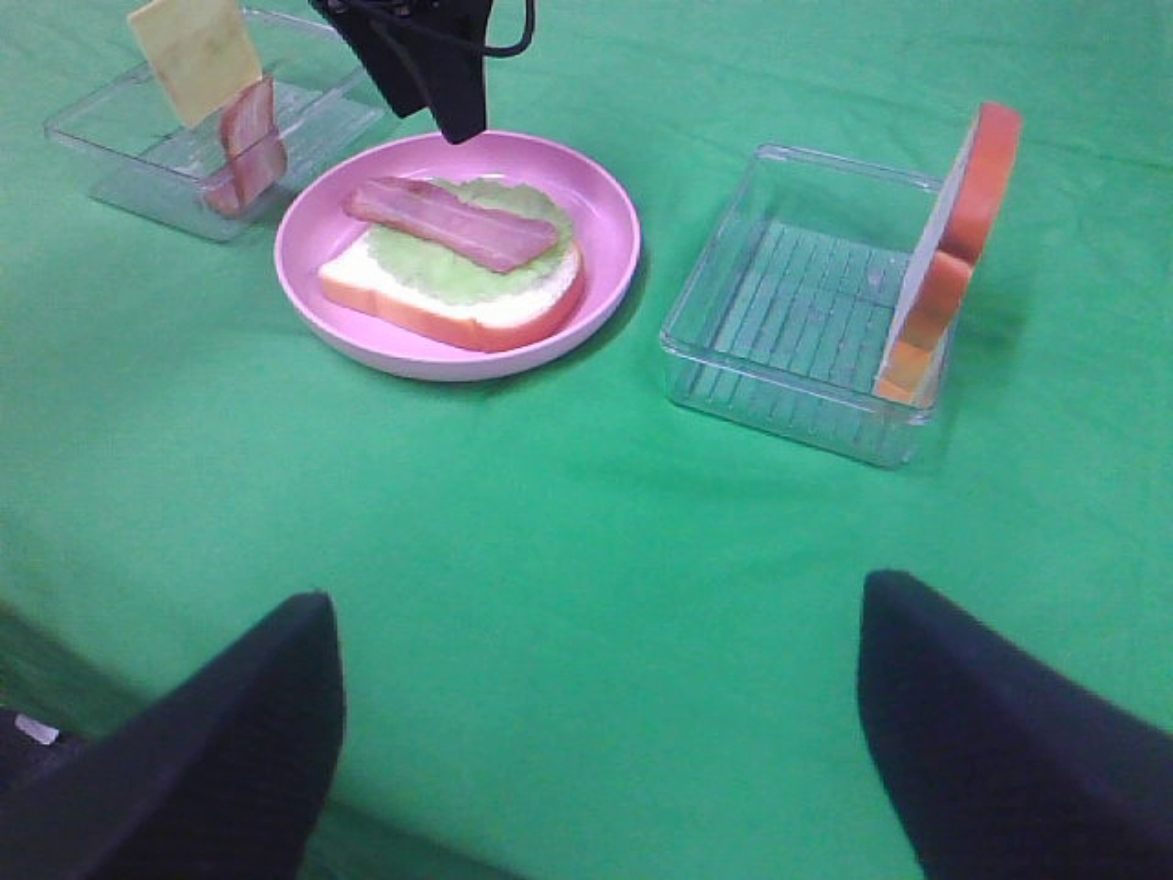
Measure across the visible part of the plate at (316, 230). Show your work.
Real span ≈ 20.1 cm
Edges: (277, 267), (638, 246)
Span in pixels = √((638 - 277)² + (267 - 246)²) = 362 px
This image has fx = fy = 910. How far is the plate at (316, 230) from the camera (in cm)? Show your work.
Depth = focal length × real span / span in pixels = 910 × 20.1 / 362 = 50.5 cm
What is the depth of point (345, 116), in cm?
65.1
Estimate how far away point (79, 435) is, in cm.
46.1
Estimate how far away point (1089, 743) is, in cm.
7.8
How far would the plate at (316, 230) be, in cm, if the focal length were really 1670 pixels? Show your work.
Depth = focal length × real span / span in pixels = 1670 × 20.1 / 362 = 92.7 cm
